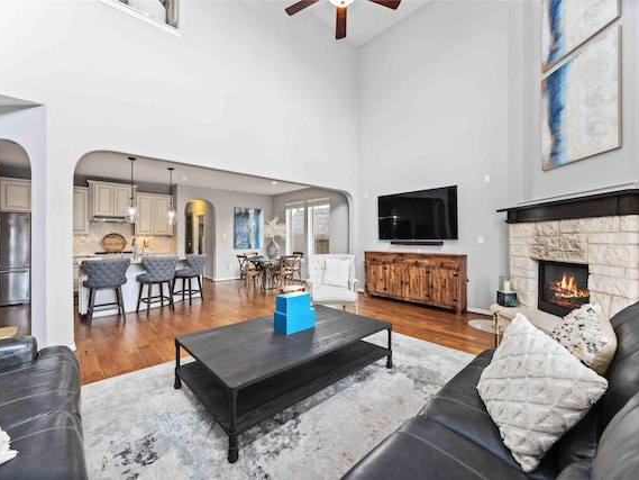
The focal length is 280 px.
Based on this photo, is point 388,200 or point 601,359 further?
point 388,200

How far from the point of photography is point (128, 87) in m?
3.30

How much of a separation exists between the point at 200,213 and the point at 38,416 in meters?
8.72

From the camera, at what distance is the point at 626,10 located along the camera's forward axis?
251cm

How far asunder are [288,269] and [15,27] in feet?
17.4

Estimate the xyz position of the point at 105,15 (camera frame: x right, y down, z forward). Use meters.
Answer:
(-2.39, -2.50, 3.16)

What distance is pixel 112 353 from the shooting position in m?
2.92

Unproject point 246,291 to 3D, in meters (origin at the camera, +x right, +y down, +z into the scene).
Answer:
(-1.61, 1.15, 6.27)

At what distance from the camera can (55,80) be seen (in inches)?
113

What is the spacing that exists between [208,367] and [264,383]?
0.45 metres

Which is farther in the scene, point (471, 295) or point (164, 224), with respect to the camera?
point (164, 224)

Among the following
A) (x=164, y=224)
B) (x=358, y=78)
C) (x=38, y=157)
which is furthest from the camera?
(x=164, y=224)

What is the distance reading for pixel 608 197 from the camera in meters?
2.55

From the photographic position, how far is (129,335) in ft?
11.3

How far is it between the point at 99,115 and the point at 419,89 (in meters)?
4.86

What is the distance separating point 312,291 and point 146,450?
250cm

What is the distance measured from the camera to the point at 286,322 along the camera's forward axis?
222cm

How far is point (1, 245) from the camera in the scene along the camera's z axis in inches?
194

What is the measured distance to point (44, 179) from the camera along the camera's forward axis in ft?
9.17

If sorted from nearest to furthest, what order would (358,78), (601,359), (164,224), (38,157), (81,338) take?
1. (601,359)
2. (38,157)
3. (81,338)
4. (358,78)
5. (164,224)

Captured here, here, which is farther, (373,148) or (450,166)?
(373,148)

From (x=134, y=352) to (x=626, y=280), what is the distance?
15.3ft

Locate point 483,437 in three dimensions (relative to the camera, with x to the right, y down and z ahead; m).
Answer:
(0.62, 0.75, 1.07)
